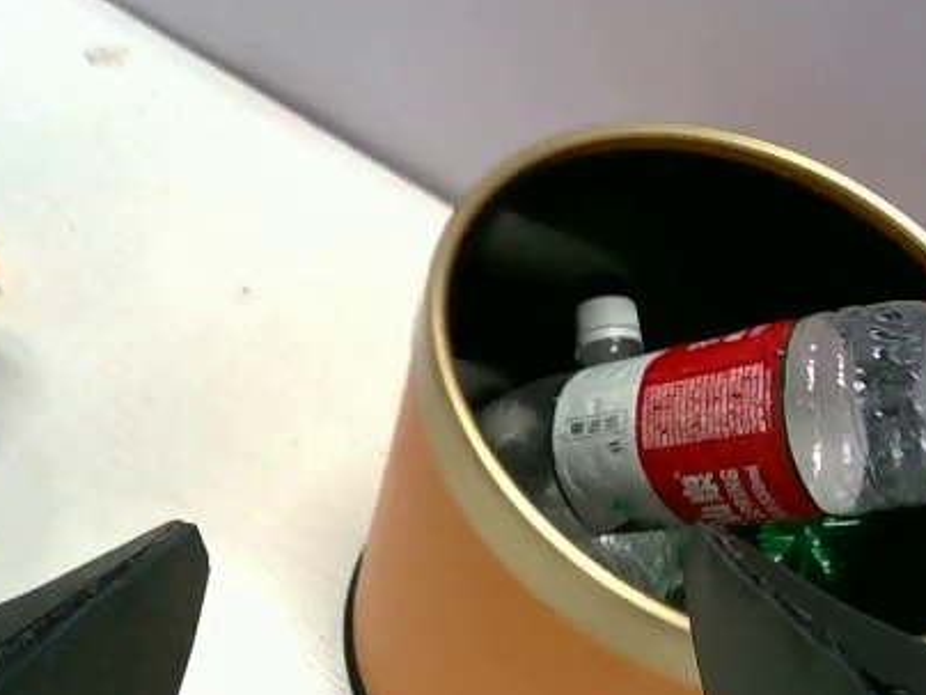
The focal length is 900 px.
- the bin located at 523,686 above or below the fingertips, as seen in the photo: Below.
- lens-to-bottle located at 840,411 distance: 0.265 m.
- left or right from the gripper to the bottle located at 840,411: Right.
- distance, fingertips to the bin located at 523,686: 0.173 m.
